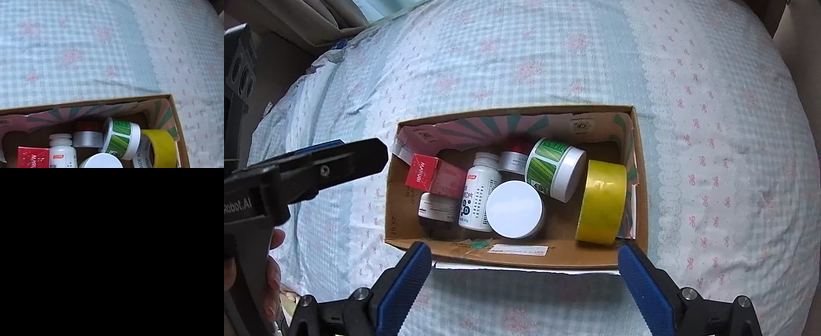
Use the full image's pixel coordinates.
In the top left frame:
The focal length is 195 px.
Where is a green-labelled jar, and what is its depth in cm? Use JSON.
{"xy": [121, 137], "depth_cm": 31.1}
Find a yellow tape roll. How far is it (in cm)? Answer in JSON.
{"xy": [155, 155], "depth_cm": 29.5}
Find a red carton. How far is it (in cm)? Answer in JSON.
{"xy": [32, 163], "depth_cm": 22.8}
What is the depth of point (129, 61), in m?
0.434
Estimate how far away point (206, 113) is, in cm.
46.7
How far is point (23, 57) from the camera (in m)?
0.368
